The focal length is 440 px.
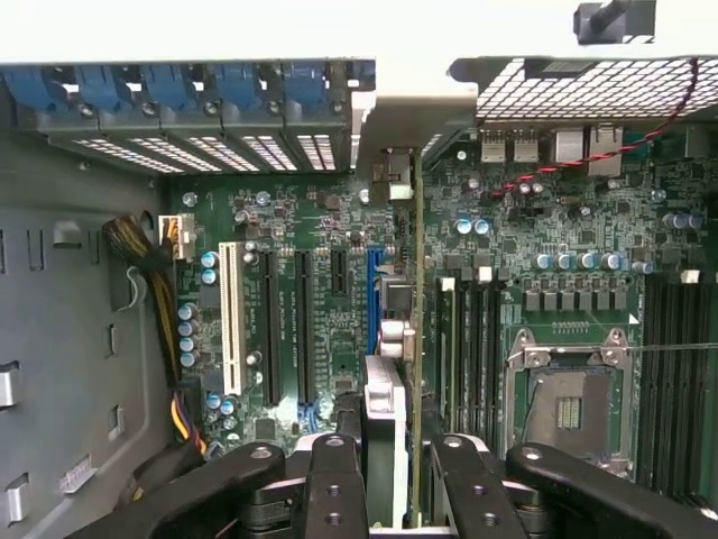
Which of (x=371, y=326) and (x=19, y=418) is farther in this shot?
(x=371, y=326)

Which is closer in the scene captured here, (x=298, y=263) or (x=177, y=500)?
(x=177, y=500)

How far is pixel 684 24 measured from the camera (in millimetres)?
102

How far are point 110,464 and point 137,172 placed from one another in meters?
0.139

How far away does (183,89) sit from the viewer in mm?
129

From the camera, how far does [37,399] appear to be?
0.151 meters

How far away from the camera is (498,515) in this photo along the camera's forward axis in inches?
2.96

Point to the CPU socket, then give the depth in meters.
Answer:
(567, 404), 0.260 meters

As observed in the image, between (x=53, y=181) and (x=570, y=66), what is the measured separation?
0.568ft

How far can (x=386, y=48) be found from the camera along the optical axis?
10.0 cm

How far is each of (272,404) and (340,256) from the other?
95 millimetres

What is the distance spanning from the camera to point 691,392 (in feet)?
0.853

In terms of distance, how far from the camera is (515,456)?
0.100m

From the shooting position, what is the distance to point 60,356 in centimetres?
16.3

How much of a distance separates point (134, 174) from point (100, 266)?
2.13 inches

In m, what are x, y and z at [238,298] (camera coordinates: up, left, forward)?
(-0.013, 0.066, 0.244)

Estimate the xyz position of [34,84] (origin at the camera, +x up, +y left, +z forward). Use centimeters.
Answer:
(5.5, 9.4, 12.7)

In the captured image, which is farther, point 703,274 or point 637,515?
point 703,274
